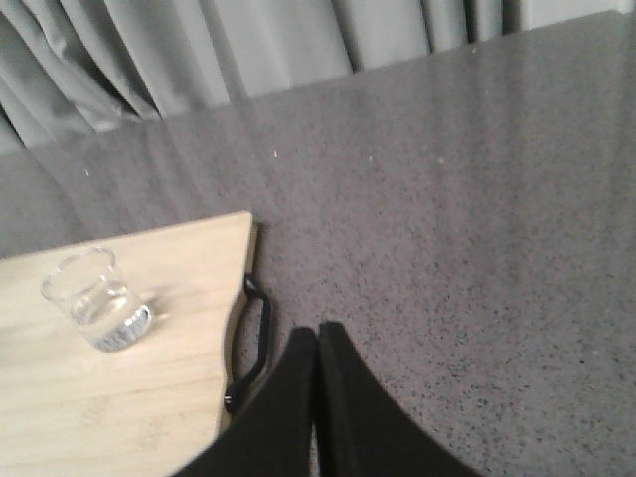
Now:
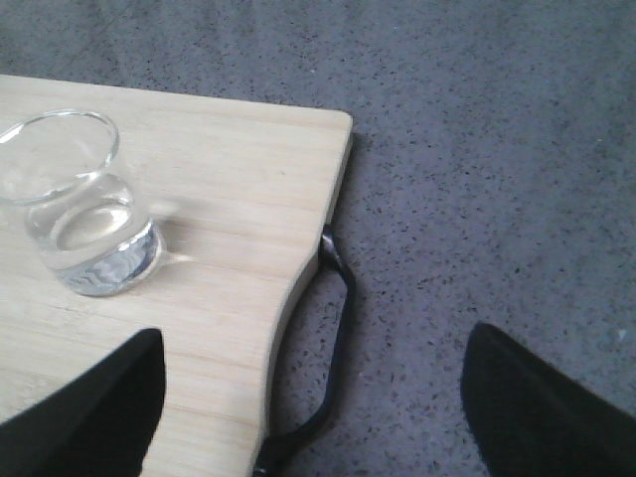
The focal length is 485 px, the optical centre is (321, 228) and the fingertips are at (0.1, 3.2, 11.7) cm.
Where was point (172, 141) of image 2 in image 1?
[144, 259]
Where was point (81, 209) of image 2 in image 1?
[100, 303]
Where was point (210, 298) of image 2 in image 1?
[183, 330]
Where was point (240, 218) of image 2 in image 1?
[194, 285]
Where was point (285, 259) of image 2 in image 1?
[224, 298]
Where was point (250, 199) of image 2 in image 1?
[198, 274]
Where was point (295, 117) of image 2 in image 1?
[217, 224]
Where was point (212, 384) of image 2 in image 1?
[193, 367]
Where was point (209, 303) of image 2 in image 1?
[183, 332]
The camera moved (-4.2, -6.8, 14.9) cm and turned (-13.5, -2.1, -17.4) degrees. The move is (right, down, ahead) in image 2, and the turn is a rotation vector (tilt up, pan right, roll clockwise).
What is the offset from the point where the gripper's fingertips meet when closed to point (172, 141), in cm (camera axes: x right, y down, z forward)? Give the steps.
In image 1: (144, 259)
Lens distortion: small
Without the rotation = (144, 259) rotated by (13.5, 2.1, 17.4) degrees = (176, 93)
Disparity in y = 93 − 141 = -48 px
Pixels from centre = 93 − 228 = -135 px
Depth = (focal length × move down − pixels from centre × move ahead) ÷ disparity = (485 × (-6.8) − (-135) × 14.9) ÷ (-48) = (-3298 − (-2011.5)) ÷ (-48) = -1286.5 ÷ (-48) = 26.8 cm
Right of the camera = (x − centre x) × depth ÷ focal length = (172 − 321) × 26.8 ÷ 485 = -8.2 cm
Down from the camera = (y − centre y) × depth ÷ focal length = (141 − 228) × 26.8 ÷ 485 = -4.8 cm
Offset = (right, down, depth) − fingertips = (-8.2, -4.8, 26.8) − (0.1, 3.2, 11.7) = (-8.3, -8.0, 15.1) cm
Between the fingers? no
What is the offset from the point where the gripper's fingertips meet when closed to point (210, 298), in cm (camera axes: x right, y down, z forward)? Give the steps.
In image 1: (183, 330)
Lens distortion: small
Without the rotation = (183, 330) rotated by (13.5, 2.1, 17.4) degrees = (197, 173)
Disparity in y = 173 − 298 = -125 px
Pixels from centre = 173 − 228 = -55 px
Depth = (focal length × move down − pixels from centre × move ahead) ÷ disparity = (485 × (-6.8) − (-55) × 14.9) ÷ (-125) = (-3298 − (-819.5)) ÷ (-125) = -2478.5 ÷ (-125) = 19.8 cm
Right of the camera = (x − centre x) × depth ÷ focal length = (210 − 321) × 19.8 ÷ 485 = -4.5 cm
Down from the camera = (y − centre y) × depth ÷ focal length = (298 − 228) × 19.8 ÷ 485 = 2.9 cm
Offset = (right, down, depth) − fingertips = (-4.5, 2.9, 19.8) − (0.1, 3.2, 11.7) = (-4.6, -0.3, 8.1) cm
Between the fingers? no
